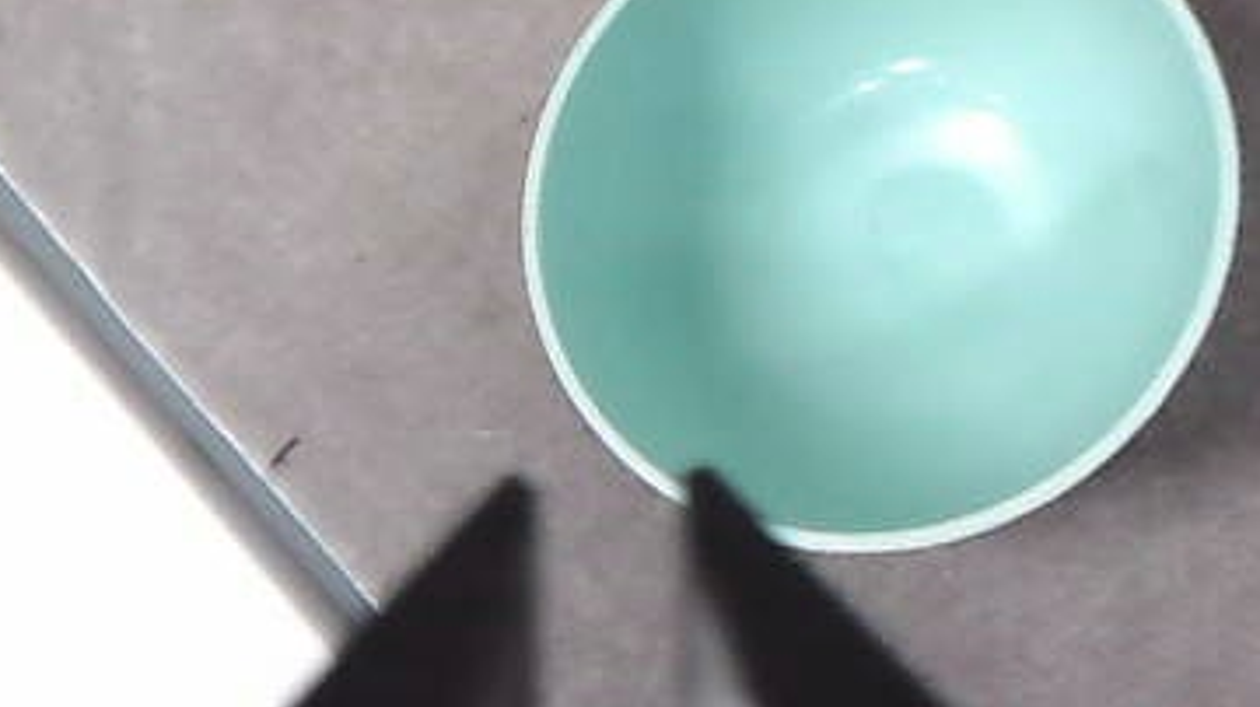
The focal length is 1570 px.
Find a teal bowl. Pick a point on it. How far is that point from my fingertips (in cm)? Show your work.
Where the fingertips would meet: at (614, 524), depth ≈ 12.3 cm
Teal bowl: at (880, 218), depth ≈ 31.5 cm
Ahead = object depth - fingertip depth = 31.5 - 12.3 = 19.2 cm
Right of the fingertips ≈ 5.5 cm
Down from the fingertips ≈ -1.5 cm
Total distance = sqrt(ahead^2 + right^2 + down^2) = sqrt(19.2^2 + 5.5^2 + (-1.5)^2) = 20.0 cm
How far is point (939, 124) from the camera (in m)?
0.314
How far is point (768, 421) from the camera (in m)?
0.290
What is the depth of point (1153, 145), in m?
0.280
